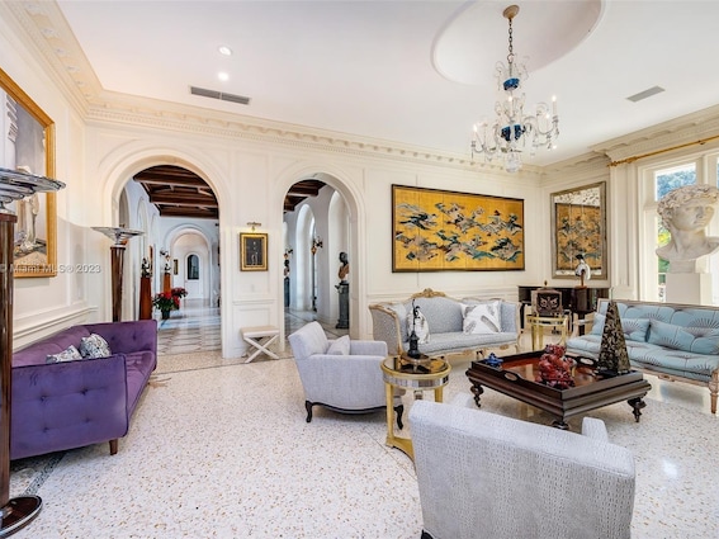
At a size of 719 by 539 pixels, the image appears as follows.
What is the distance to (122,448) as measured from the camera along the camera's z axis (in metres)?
2.60

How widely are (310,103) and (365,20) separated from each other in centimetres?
176

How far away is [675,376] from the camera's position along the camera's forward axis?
11.5 feet

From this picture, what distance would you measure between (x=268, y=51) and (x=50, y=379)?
3.46 m

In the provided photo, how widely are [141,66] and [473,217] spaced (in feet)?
20.2

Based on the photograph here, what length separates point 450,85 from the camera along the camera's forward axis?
4.35m

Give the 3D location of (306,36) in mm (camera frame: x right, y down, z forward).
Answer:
(-526, -2257, 3310)

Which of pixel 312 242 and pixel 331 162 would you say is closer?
pixel 331 162

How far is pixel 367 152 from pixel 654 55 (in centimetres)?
388

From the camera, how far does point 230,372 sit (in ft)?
14.9

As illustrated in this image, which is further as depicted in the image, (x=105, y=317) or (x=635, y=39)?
(x=105, y=317)

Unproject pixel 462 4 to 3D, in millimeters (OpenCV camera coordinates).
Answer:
(863, -2257, 2979)

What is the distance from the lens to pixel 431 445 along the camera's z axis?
1.39 meters

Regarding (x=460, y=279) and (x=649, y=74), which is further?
(x=460, y=279)

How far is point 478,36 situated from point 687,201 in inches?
137

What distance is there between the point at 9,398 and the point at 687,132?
8628 mm

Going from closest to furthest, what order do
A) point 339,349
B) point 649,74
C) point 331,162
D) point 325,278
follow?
point 339,349 → point 649,74 → point 331,162 → point 325,278

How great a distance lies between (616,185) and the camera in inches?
266

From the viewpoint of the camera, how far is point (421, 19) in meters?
3.14

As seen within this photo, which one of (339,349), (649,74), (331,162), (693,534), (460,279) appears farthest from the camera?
(460,279)

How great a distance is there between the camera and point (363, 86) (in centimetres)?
431

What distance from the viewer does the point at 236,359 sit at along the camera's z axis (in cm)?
514

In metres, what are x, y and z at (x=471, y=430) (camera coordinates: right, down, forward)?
(0.41, 0.60, 1.30)
